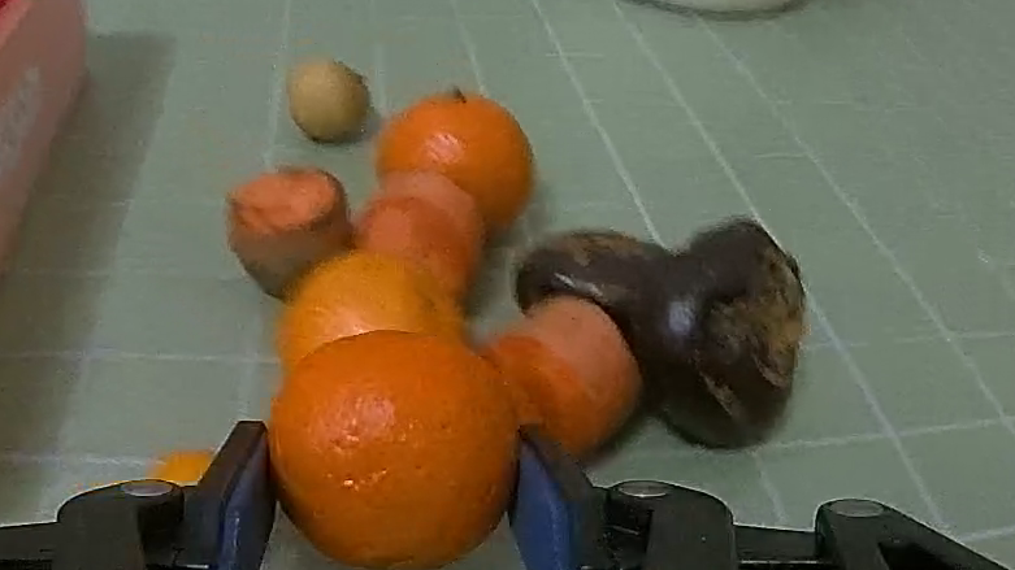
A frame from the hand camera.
Operator: Sorting objects by depth in ascending order, with depth measured from the camera, which comes last, the orange near (391, 433) or the small tan fruit near (326, 99)?
Robot: the small tan fruit
Operator: Would it be incorrect to say the small tan fruit near (326, 99) sits farther from the lens than the orange near (391, 433)?
Robot: no
Operator: The small tan fruit near (326, 99) sits toward which compass direction, east or west, if this photo was taken with the camera level and looking north?
Robot: west
Operator: Scanning this image right to left, as in Arabic, would you reach the small tan fruit near (326, 99) after or before the centre?
Robot: after
